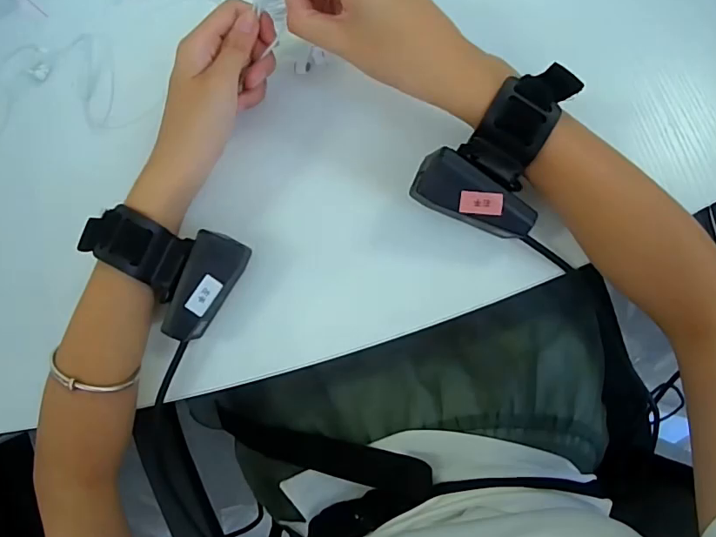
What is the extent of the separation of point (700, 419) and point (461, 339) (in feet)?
0.721

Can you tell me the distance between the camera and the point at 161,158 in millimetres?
285

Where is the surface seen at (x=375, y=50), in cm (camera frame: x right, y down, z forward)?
(1.0, -11.5, 26.7)

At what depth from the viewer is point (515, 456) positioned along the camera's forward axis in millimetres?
380

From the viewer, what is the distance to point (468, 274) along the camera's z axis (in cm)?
32.5

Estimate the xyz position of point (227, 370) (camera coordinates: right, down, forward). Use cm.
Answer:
(-8.1, 6.6, 32.9)

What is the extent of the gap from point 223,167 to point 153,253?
0.262ft

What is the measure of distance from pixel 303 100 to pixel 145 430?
28.8cm

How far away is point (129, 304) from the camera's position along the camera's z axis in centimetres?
30.2

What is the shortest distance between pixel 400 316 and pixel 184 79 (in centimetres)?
19.0

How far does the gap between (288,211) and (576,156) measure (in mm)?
176

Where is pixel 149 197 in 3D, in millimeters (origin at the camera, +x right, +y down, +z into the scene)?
(-118, -38, 286)

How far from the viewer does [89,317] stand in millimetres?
288

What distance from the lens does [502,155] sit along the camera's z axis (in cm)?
27.5

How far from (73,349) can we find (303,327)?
141 millimetres

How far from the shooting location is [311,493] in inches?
16.40

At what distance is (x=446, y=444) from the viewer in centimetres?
38.8

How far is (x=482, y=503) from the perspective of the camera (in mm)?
332
